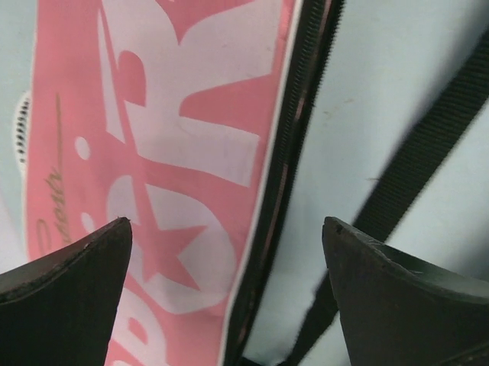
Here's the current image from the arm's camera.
forward distance from the gripper tips along the approach axis to the strap at (439, 129):
2.4 centimeters.
the strap at (439, 129) offset from gripper (L/R):
Right: 9.0 centimeters.
